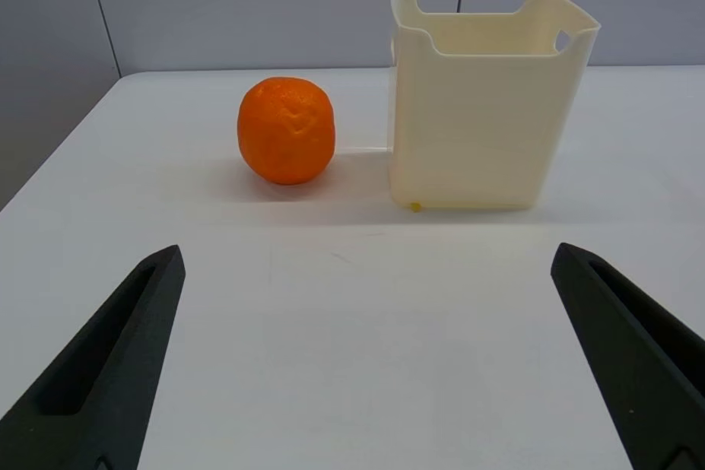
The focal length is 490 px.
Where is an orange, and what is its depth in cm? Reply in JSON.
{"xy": [285, 122], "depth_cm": 34.0}
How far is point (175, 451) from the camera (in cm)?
21.6
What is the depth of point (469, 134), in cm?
31.7
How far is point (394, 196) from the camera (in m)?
0.362
